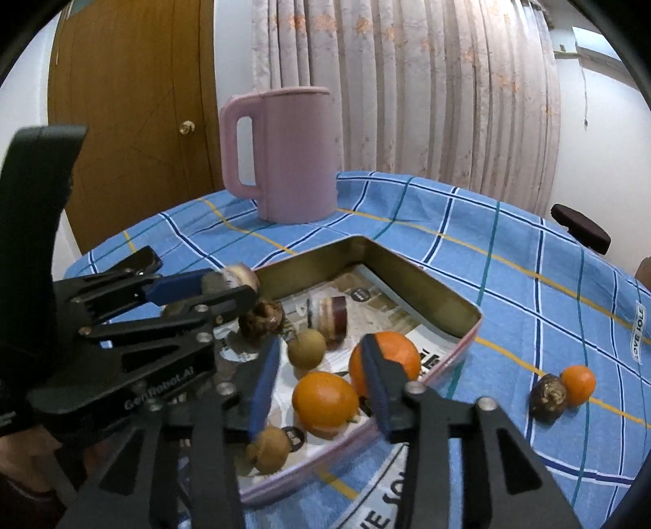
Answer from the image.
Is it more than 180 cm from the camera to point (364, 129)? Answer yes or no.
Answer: no
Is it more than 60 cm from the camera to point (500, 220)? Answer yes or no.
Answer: no
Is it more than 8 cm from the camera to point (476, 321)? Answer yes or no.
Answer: yes
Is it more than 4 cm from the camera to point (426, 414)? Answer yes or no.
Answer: yes
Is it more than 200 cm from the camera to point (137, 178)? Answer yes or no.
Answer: no
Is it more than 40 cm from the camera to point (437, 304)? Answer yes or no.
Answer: no
